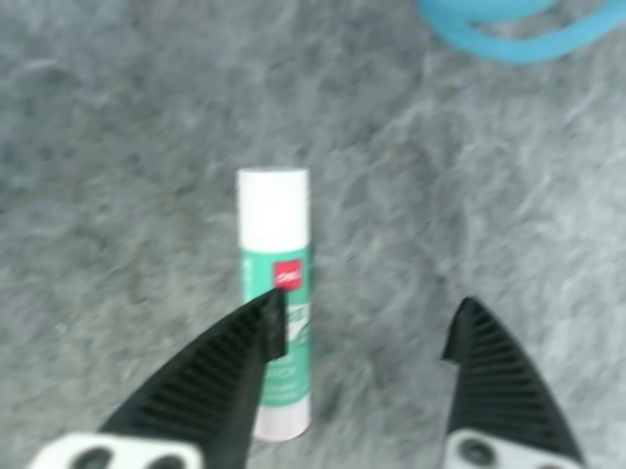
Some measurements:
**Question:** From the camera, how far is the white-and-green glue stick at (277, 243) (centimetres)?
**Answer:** 12.5 cm

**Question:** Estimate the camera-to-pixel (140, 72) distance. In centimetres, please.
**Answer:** 12.0 cm

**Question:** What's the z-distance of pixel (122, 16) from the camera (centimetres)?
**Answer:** 11.6 cm

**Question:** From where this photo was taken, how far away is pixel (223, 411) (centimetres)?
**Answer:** 8.9 cm

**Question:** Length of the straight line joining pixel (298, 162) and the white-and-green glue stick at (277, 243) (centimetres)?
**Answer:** 2.6 cm

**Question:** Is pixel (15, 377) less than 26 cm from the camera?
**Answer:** yep

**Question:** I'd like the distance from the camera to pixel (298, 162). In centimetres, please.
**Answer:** 13.3 cm

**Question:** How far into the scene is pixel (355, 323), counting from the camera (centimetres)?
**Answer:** 15.0 cm

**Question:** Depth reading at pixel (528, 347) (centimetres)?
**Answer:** 16.6 cm

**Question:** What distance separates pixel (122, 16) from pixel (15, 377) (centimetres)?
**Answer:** 10.9 cm

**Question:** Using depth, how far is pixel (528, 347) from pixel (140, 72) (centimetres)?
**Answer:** 16.0 cm

